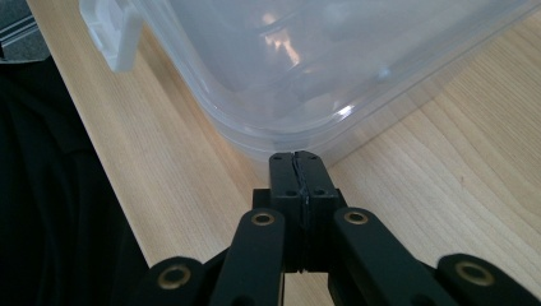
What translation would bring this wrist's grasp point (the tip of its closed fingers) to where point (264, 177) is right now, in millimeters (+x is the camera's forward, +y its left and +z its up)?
(94, 13, -12)

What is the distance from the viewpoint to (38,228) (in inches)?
8.51

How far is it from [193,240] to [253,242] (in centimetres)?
15.0

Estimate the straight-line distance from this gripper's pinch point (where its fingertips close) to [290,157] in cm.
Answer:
0.8

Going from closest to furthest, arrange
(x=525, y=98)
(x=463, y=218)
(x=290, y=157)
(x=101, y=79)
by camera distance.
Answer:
(x=290, y=157) < (x=463, y=218) < (x=525, y=98) < (x=101, y=79)

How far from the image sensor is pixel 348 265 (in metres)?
0.06

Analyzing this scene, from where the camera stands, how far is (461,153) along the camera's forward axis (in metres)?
0.20

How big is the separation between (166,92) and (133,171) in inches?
2.82

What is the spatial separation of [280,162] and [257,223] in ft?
0.14

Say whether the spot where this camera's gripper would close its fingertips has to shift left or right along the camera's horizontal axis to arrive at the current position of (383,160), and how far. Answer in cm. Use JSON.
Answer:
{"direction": "right", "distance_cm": 7.5}

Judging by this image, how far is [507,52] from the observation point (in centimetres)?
22.5

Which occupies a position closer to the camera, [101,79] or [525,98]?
[525,98]

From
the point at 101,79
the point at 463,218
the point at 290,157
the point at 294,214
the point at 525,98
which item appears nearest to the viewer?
the point at 294,214

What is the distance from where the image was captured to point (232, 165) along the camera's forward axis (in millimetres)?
212

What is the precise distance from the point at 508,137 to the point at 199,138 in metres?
0.23

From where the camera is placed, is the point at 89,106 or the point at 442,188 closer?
the point at 442,188

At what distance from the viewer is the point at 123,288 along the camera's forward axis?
0.799 ft

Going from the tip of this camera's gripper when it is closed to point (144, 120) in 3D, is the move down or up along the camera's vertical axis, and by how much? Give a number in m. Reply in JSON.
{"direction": "up", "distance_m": 0.034}

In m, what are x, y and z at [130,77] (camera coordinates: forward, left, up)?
(0.244, 0.123, 0.067)

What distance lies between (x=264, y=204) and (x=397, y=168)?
0.486 feet

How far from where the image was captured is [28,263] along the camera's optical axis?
0.21 metres

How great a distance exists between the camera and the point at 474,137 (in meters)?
0.21

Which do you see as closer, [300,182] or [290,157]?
[300,182]

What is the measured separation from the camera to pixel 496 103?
8.38 inches

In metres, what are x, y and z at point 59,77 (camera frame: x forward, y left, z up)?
(0.328, 0.251, 0.091)

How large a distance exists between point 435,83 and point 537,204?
107 millimetres

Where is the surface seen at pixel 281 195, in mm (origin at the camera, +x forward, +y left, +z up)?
(81, -3, -12)
